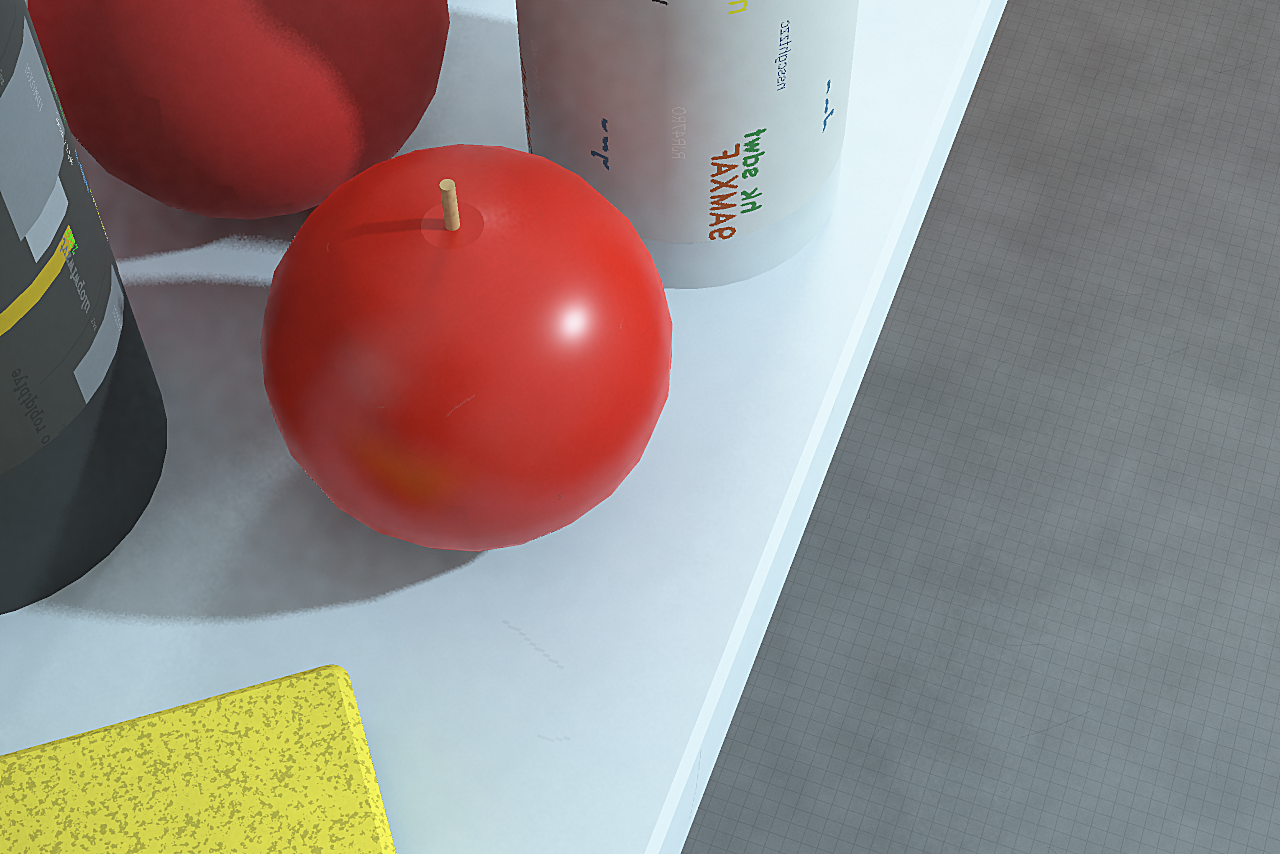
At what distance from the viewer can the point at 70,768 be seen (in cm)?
33.2

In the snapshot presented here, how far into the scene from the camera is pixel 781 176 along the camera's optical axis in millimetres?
399

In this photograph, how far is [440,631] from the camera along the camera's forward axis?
1.227 ft

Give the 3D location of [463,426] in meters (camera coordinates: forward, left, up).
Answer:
(0.334, 0.029, 0.000)

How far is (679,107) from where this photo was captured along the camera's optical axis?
1.232 ft

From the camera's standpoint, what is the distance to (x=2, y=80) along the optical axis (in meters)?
0.301

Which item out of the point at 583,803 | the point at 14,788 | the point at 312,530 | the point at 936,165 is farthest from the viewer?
the point at 936,165

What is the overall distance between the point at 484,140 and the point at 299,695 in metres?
0.152

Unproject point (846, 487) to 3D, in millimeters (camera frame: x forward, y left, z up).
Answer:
(1378, -141, -41)

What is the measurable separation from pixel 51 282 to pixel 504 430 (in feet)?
0.256

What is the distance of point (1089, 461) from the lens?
4.553ft

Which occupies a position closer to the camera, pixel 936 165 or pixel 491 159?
pixel 491 159

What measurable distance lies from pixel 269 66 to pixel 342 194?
0.125ft

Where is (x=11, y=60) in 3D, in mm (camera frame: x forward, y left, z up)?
(303, 94, 55)

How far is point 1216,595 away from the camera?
4.352 ft

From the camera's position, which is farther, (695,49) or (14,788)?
(695,49)

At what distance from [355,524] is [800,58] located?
122mm

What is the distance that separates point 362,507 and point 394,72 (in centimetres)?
9.3

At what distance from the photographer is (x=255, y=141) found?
384 millimetres

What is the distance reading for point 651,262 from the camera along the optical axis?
36.2 centimetres

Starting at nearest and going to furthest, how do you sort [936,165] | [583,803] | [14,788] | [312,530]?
[14,788] → [583,803] → [312,530] → [936,165]

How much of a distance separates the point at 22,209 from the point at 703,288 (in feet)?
0.495
